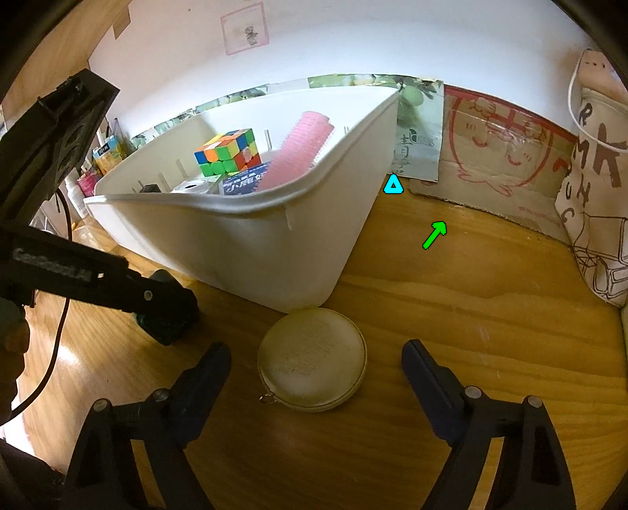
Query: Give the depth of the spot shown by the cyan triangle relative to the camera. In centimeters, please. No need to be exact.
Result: The camera is 22 centimeters from the spot shown by the cyan triangle.
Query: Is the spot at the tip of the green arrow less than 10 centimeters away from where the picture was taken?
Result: No
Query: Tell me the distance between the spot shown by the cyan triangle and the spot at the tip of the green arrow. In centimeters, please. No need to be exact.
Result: It comes to 7 centimeters.
